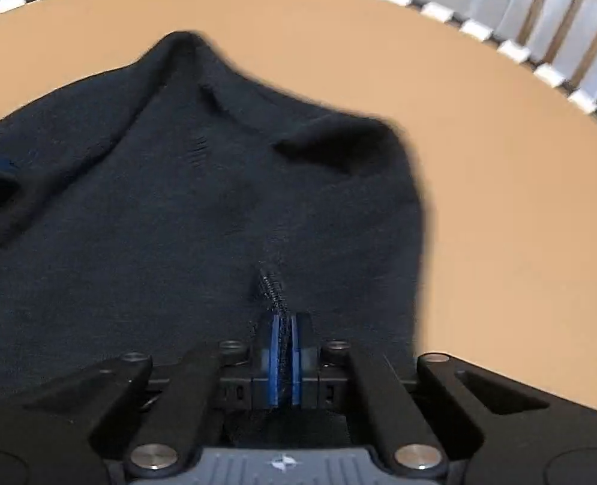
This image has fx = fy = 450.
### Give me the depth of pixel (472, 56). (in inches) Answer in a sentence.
Pixel (472, 56) sits about 14.9 inches away.

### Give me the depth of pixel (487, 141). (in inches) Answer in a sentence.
Pixel (487, 141) sits about 12.3 inches away.

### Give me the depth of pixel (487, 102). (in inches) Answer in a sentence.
Pixel (487, 102) sits about 13.5 inches away.

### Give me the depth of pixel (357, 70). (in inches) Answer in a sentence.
Pixel (357, 70) sits about 13.0 inches away.

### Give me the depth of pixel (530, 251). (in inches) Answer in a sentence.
Pixel (530, 251) sits about 10.4 inches away.

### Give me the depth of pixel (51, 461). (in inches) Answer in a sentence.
Pixel (51, 461) sits about 2.0 inches away.

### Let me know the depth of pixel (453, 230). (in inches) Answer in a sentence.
Pixel (453, 230) sits about 10.3 inches away.

